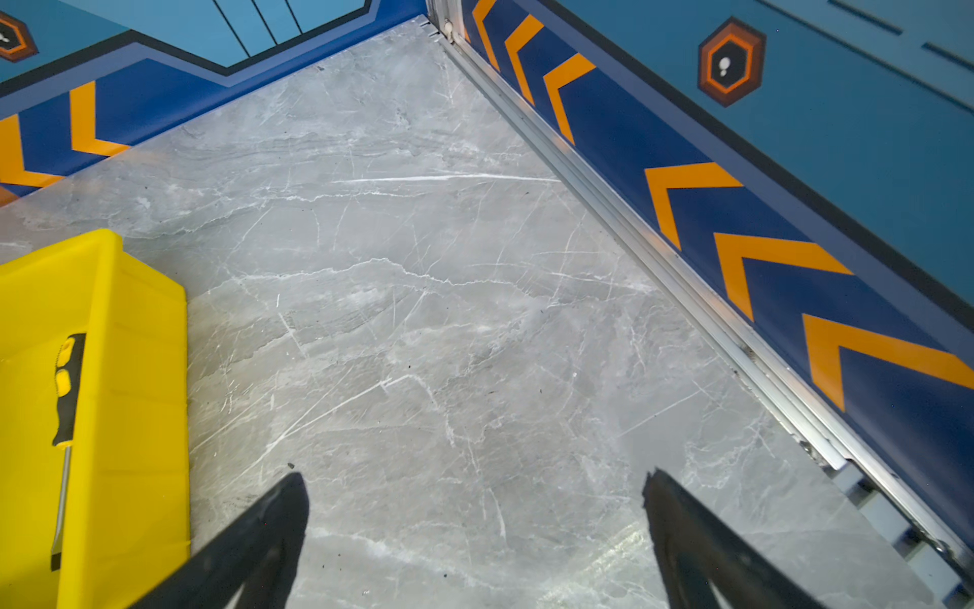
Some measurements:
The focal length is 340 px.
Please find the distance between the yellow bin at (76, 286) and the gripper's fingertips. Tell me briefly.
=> Approximately 0.367 metres.
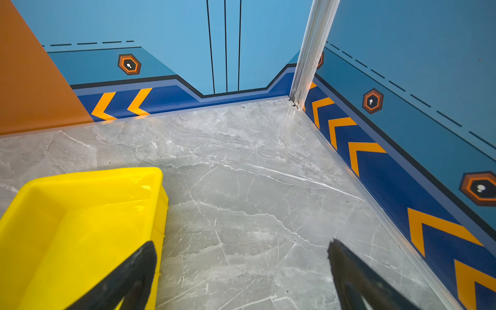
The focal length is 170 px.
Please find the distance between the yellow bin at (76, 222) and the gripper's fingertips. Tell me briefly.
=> Approximately 0.321 metres.
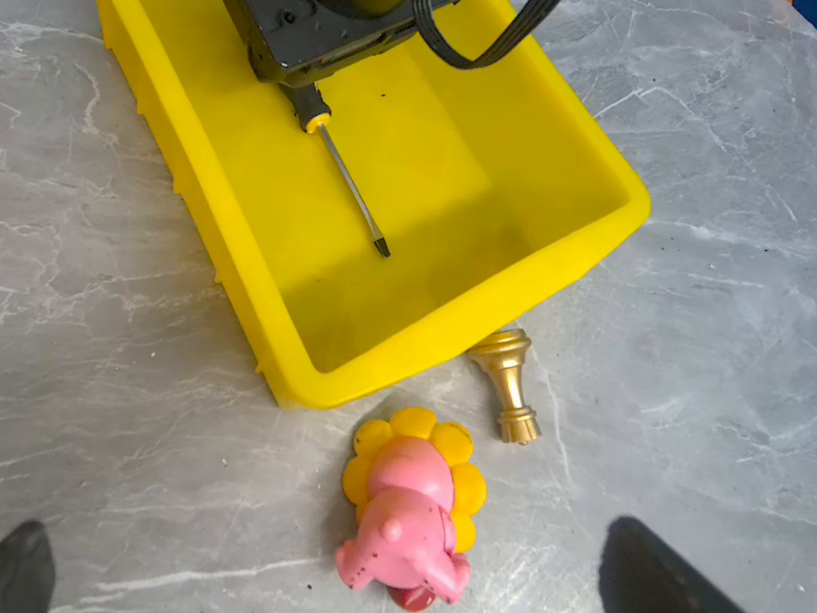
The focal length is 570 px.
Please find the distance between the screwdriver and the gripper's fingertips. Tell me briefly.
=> Approximately 0.231 metres.
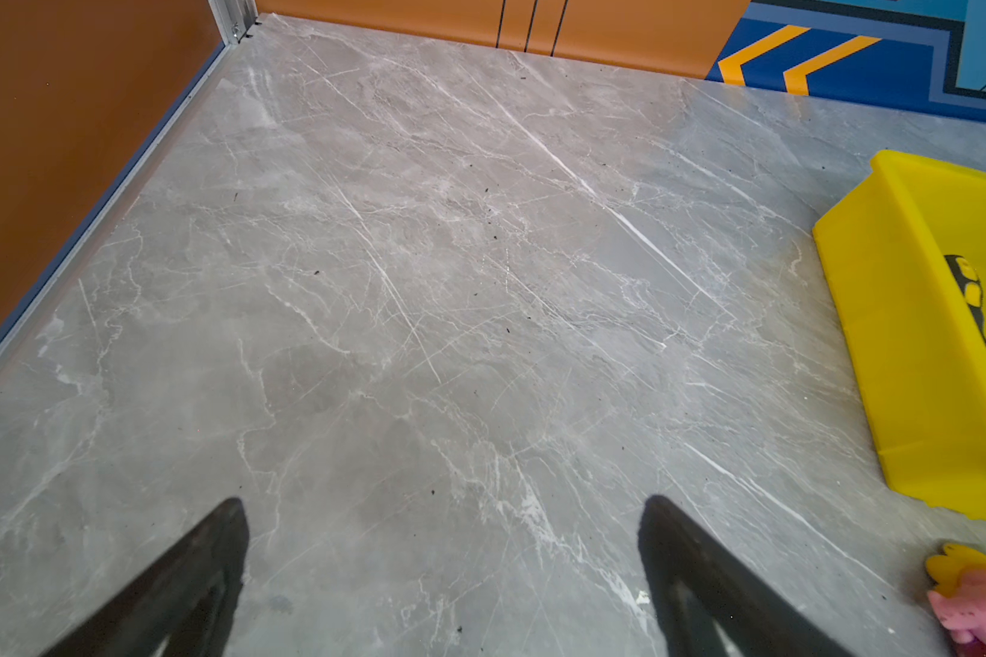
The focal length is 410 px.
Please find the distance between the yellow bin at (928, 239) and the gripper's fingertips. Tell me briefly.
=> Approximately 0.372 metres.
